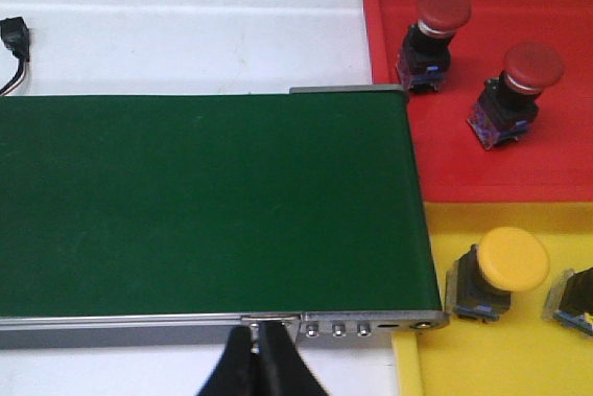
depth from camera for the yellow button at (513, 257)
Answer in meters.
around 0.281 meters
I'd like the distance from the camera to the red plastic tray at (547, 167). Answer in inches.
around 15.3 inches
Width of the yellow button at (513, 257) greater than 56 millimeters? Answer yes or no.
no
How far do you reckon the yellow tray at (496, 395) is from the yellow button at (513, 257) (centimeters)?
around 9.7 centimeters
